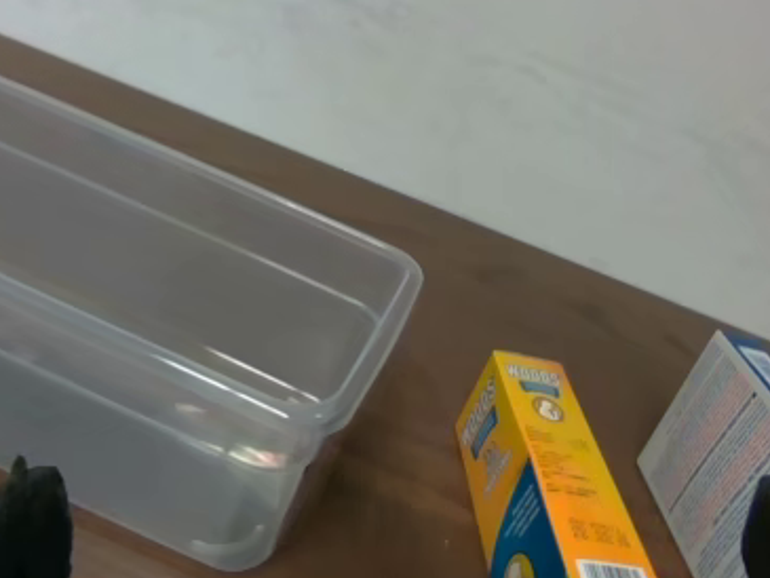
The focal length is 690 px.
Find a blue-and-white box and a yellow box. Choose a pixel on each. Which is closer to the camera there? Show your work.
Blue-and-white box: at (722, 444), depth ~ 33.5 cm
Yellow box: at (560, 503), depth ~ 27.2 cm
Compare the depths: 27.2 < 33.5
Closer to the camera: yellow box
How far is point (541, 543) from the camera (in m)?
0.266
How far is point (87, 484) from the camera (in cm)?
25.8
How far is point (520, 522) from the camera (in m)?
0.286
